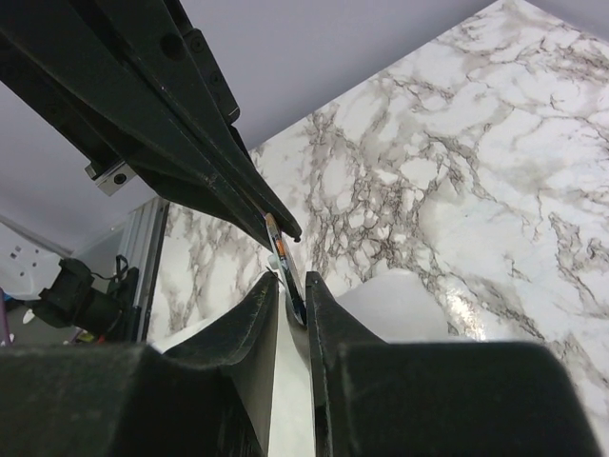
Q1. Tell me if the brooch at (283,257) is farther away than the spot at pixel (489,400).
A1. Yes.

Q2. Need depth of the spot at pixel (42,278) from the camera. Report lengths in centimeters.
A2. Close to 49.8 cm.

Q3. Report the depth value at the spot at pixel (520,380). Report lengths in centimeters.
A3. About 3.2 cm.

Q4. How far is the brooch at (283,257) located from the spot at pixel (489,400)? Report lengths in centimeters.
A4. Around 11.2 cm, point to point.

Q5. How far into the scene is the spot at pixel (326,43), counting from the camera? Report lengths in centimeters.
A5. The spot at pixel (326,43) sits about 62.8 cm away.

Q6. Checking: how far is the spot at pixel (431,115) from my camera right now? Report lengths in centimeters.
A6. The spot at pixel (431,115) sits about 51.0 cm away.

